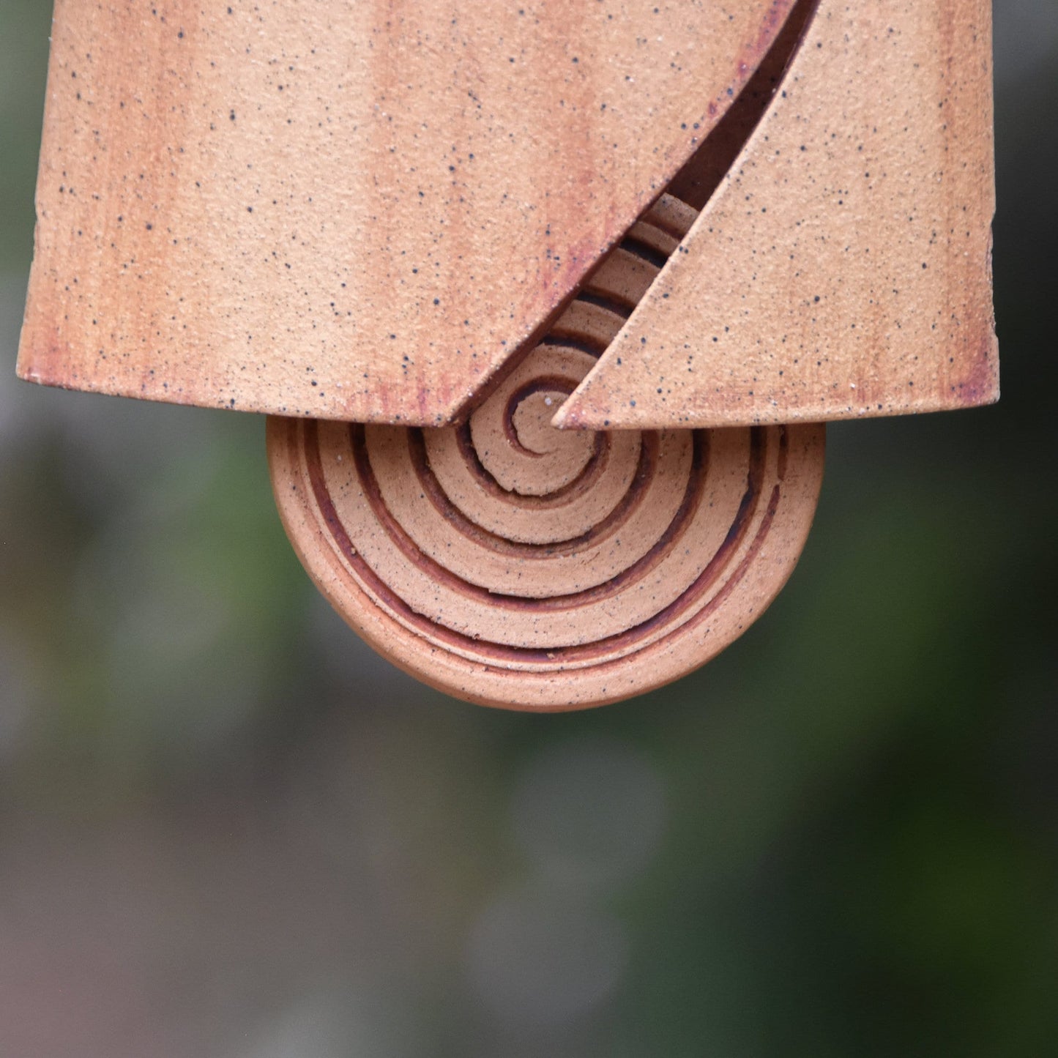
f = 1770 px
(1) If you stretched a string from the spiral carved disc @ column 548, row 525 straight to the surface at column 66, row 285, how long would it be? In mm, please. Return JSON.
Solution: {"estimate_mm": 51}
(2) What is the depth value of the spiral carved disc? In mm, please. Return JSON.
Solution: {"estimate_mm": 173}
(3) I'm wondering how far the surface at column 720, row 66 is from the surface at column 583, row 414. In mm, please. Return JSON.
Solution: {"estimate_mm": 32}
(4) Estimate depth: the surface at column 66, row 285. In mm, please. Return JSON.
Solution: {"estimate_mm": 157}
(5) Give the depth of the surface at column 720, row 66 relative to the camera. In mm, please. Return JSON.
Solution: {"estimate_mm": 152}
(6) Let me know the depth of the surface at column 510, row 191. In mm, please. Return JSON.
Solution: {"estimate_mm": 152}
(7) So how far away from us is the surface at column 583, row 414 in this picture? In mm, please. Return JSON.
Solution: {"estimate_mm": 152}
